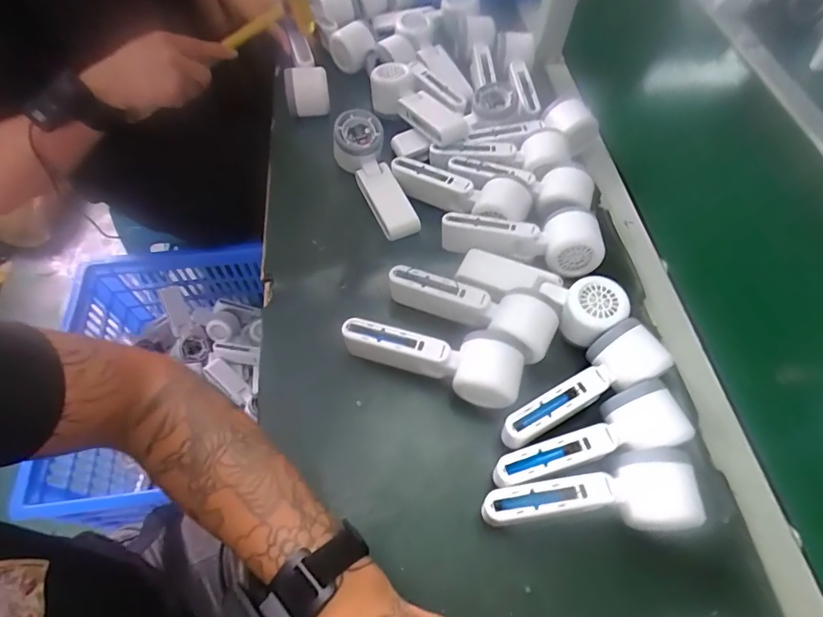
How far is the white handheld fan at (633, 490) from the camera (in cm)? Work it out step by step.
Edges: (482, 503), (703, 503)
Real span ≈ 17.5 cm
Span in the image = 703 - 482 = 221 px
Focal length ≈ 460 px
Depth = focal length * real span / span in the image = 460 * 17.5 / 221 = 36.4 cm
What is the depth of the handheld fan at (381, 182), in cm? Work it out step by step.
Edges: (346, 111), (397, 240)
Real span ≈ 16.4 cm
Span in the image = sqrt((397 - 346)^2 + (240 - 111)^2) = 139 px
Depth = focal length * real span / span in the image = 460 * 16.4 / 139 = 54.3 cm
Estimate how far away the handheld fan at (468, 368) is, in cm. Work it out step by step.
Edges: (345, 321), (519, 391)
Real span ≈ 17.5 cm
Span in the image = sqrt((519 - 345)^2 + (391 - 321)^2) = 188 px
Depth = focal length * real span / span in the image = 460 * 17.5 / 188 = 42.8 cm
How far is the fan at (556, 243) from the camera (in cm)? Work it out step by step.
Edges: (442, 244), (604, 244)
Real span ≈ 16.7 cm
Span in the image = 604 - 442 = 162 px
Depth = focal length * real span / span in the image = 460 * 16.7 / 162 = 47.4 cm
